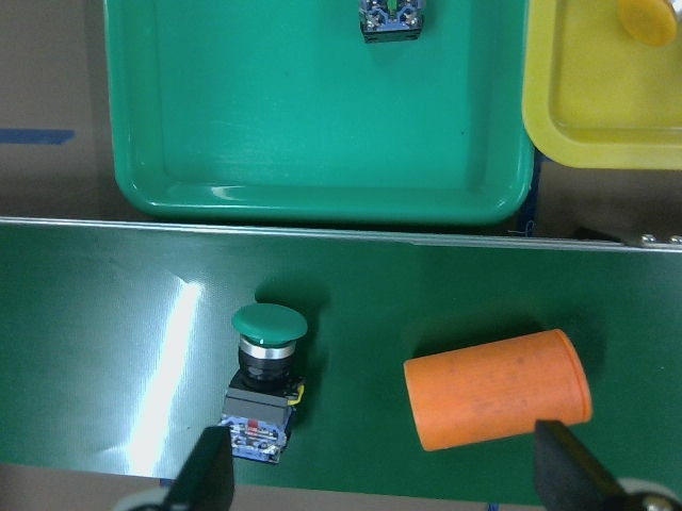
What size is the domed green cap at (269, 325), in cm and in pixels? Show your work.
Actual size ~ 3.8 cm
Opposite edges: (232, 325), (306, 325)
Size in the image = 306 - 232 = 74 px
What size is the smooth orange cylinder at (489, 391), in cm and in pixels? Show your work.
Actual size ~ 8.0 cm
Opposite edges: (411, 407), (584, 372)
Size in the image = sqrt((584 - 411)**2 + (407 - 372)**2) = 177 px
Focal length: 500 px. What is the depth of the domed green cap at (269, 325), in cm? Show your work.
Distance = focal length * actual size / size in the image = 500 * 3.8 / 74 = 25.7 cm
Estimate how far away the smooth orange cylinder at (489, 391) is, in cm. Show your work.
Distance = focal length * actual size / size in the image = 500 * 8.0 / 177 = 22.6 cm
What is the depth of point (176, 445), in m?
0.289
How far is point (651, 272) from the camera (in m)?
0.249
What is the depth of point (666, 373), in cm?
25.9
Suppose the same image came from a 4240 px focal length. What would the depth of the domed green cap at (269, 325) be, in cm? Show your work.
Distance = focal length * actual size / size in the image = 4240 * 3.8 / 74 = 217.7 cm
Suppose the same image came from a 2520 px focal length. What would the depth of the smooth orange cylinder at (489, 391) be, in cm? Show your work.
Distance = focal length * actual size / size in the image = 2520 * 8.0 / 177 = 113.9 cm
